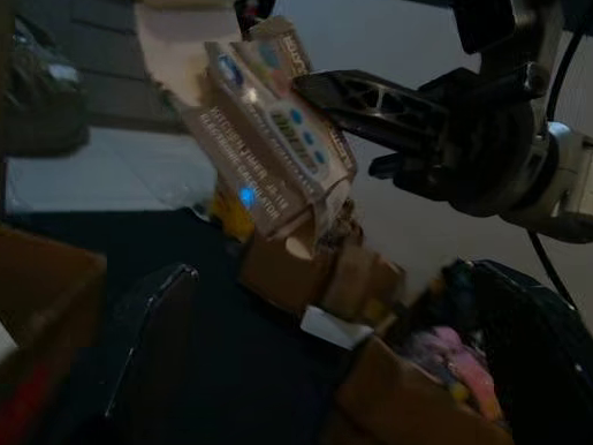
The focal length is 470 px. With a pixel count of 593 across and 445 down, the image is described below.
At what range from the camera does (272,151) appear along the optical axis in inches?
7.53

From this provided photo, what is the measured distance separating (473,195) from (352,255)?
0.919 metres

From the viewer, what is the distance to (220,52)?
0.191 m

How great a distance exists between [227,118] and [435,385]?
0.738 metres

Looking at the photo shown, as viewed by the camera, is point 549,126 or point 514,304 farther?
point 549,126

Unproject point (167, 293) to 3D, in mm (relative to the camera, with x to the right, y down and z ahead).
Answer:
(-25, 13, 89)

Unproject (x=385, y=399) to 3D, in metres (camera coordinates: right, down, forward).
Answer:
(0.161, 0.320, 0.848)

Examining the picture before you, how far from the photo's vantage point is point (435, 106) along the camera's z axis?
0.209 metres

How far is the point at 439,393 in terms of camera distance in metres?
0.801

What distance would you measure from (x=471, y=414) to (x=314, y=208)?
0.732 meters

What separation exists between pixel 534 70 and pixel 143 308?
17.3cm

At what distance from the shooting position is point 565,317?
81 mm

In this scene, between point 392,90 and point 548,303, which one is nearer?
point 548,303

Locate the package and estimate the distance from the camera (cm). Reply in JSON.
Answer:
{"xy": [263, 137], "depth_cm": 19.1}

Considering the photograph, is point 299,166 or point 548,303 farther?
point 299,166

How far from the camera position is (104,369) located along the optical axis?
6.9 centimetres

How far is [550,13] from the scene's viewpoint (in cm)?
21.1

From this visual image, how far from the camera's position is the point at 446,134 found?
8.43 inches
